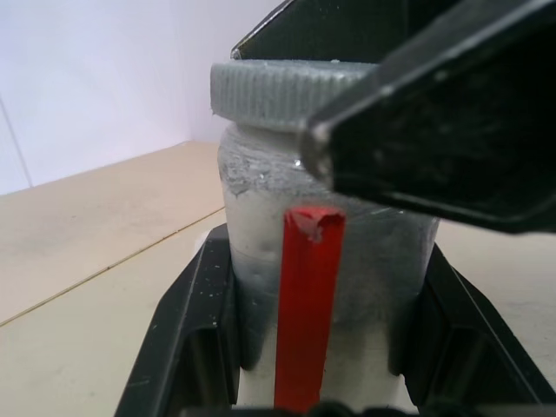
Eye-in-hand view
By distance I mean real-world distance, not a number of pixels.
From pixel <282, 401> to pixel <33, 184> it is 68.8 cm.
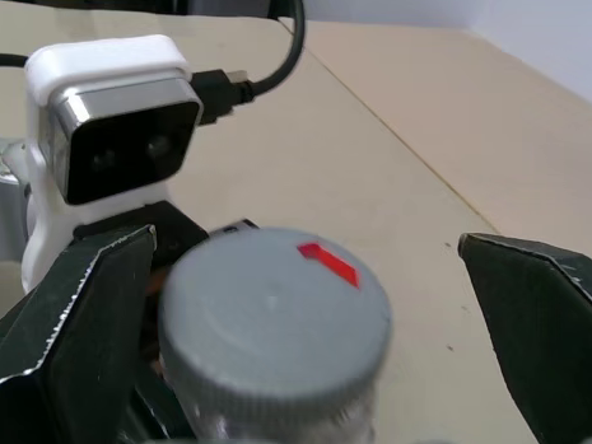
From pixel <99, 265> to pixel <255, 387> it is 3.3 cm.
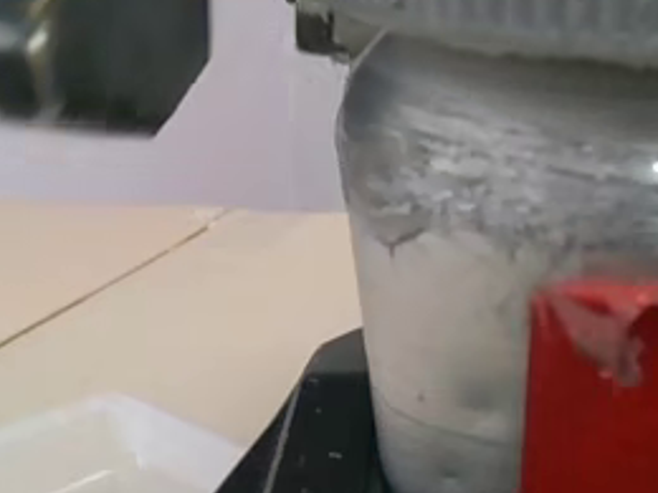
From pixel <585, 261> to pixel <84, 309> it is 48.3 cm.
